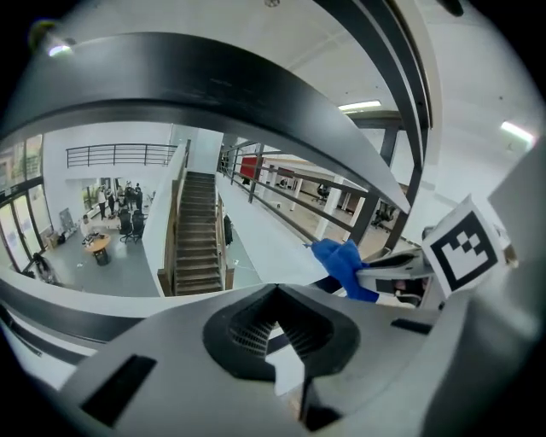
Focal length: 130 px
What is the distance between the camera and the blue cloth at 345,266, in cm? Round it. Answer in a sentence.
From where the picture was taken, the blue cloth at 345,266 is about 20 centimeters away.
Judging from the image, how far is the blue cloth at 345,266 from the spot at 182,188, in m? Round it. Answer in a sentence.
Measured point to point, the blue cloth at 345,266 and the spot at 182,188 are 5.34 meters apart.
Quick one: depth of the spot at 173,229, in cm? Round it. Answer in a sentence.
From the lens, the spot at 173,229 is about 318 centimeters away.
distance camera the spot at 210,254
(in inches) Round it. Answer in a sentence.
The distance from the camera to the spot at 210,254 is 137 inches.
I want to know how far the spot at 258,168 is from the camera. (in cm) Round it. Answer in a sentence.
From the viewpoint of this photo, the spot at 258,168 is 157 centimeters away.
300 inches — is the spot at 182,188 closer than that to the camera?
yes
